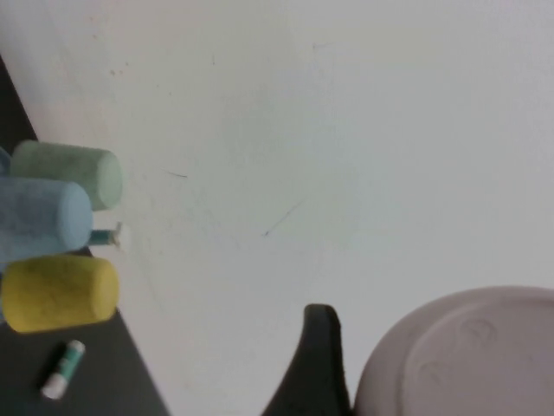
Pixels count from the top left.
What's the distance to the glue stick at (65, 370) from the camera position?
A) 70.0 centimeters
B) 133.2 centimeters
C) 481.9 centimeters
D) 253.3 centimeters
A)
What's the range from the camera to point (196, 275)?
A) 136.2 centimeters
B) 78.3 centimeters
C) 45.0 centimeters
B)
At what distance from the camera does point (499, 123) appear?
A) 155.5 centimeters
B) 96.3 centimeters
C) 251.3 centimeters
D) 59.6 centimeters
D)
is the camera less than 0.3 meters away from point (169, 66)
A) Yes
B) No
B)
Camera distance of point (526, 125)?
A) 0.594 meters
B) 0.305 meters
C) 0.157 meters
A)
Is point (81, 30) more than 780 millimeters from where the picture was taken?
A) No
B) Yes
A)
